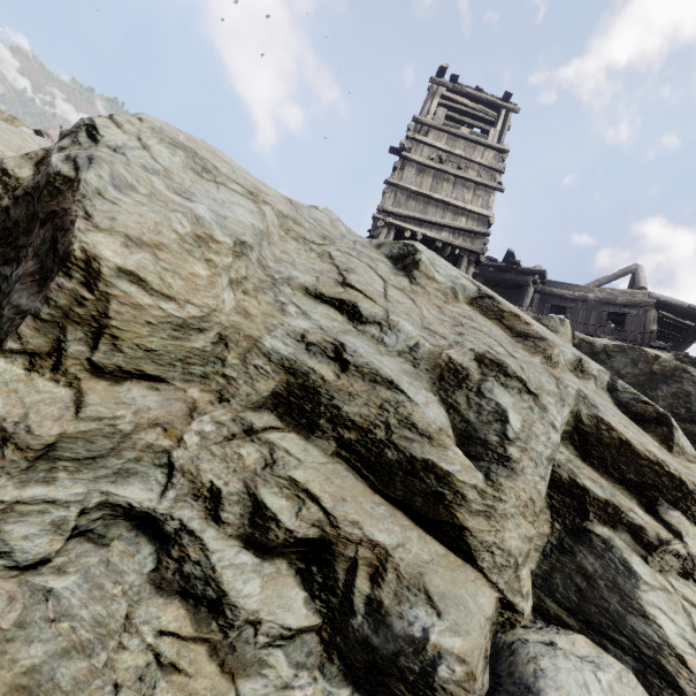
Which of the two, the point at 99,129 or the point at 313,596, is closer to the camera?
the point at 313,596

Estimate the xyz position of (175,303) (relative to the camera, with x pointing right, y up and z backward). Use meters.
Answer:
(-1.04, 0.27, -2.23)

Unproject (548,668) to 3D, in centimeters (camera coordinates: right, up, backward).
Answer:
(136, -217, -249)

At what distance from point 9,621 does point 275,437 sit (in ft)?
5.01

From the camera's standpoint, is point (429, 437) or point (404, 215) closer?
point (429, 437)

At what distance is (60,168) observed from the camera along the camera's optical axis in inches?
88.5

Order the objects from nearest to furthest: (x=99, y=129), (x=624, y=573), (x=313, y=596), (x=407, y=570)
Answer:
(x=313, y=596), (x=407, y=570), (x=99, y=129), (x=624, y=573)

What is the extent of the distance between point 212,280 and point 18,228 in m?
1.36

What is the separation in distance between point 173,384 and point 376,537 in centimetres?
170

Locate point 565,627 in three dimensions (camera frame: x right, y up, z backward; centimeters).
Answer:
(191, -246, -323)

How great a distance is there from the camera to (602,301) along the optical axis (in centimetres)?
1723

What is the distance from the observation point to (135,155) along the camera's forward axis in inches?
105

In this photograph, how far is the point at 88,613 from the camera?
190 cm

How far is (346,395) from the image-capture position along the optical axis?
269 cm

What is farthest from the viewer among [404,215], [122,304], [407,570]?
[404,215]

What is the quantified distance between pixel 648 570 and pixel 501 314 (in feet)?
9.00

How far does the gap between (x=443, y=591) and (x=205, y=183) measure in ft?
11.7

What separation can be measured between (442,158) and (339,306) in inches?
434

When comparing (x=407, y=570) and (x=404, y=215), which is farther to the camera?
(x=404, y=215)

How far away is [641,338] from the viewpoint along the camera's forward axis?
1620 cm

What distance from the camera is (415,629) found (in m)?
2.15

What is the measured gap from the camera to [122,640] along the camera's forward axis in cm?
198

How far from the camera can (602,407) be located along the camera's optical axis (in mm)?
3708
